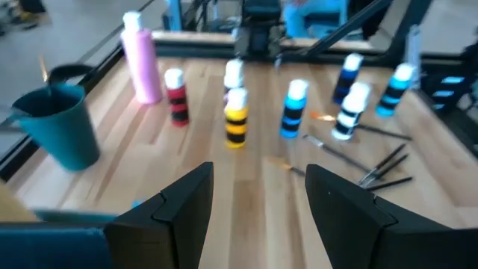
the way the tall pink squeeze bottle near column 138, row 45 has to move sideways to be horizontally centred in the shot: right.
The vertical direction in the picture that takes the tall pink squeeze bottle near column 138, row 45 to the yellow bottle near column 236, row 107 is down.
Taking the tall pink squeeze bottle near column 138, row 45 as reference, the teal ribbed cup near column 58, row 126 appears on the left side in the photo.
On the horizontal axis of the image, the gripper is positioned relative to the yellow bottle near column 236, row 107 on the right.
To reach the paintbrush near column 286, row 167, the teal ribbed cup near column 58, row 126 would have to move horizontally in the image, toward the right.
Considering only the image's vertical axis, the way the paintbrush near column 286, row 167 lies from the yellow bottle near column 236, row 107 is down.
